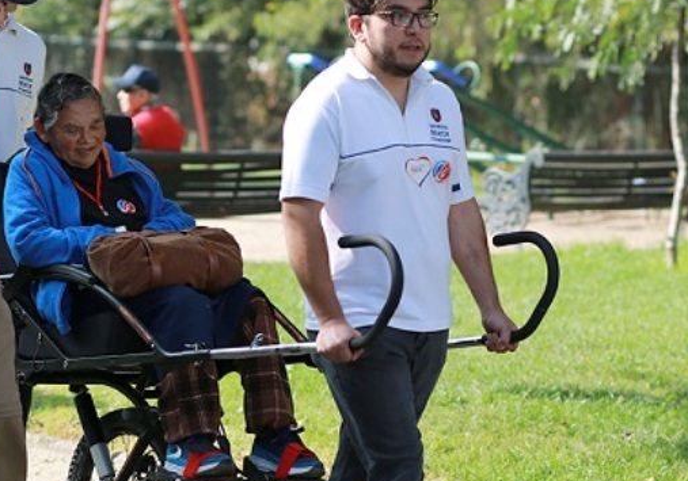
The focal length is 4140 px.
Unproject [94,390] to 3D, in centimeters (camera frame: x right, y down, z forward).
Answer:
(-122, 74, 2022)

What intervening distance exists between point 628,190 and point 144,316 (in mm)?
25929

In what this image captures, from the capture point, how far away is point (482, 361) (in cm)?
2179

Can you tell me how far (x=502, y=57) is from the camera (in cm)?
4177

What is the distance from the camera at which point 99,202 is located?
43.3 ft

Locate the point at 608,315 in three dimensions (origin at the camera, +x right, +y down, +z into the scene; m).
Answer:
(1.62, 0.46, 25.48)

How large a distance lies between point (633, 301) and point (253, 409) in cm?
1487

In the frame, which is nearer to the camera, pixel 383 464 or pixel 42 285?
pixel 383 464

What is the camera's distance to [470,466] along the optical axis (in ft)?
53.6

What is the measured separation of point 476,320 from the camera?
2504 cm

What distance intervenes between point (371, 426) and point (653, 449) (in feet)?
20.9

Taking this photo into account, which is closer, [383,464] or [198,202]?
[383,464]

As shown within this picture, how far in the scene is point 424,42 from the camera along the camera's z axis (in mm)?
10830

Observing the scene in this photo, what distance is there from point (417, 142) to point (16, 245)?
216 cm

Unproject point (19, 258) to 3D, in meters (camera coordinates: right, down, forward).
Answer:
(-1.00, 0.05, 12.73)

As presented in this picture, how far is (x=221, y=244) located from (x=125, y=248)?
438 millimetres

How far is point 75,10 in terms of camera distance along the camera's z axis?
76955 millimetres

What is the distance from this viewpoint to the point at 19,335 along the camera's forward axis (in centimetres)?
1306

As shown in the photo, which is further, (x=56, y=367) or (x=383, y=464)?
(x=56, y=367)

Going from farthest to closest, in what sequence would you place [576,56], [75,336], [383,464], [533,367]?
[576,56], [533,367], [75,336], [383,464]

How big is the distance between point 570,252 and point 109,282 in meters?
21.2

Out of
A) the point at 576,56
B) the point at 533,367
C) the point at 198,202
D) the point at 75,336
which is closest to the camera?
the point at 75,336

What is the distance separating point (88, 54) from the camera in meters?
78.3
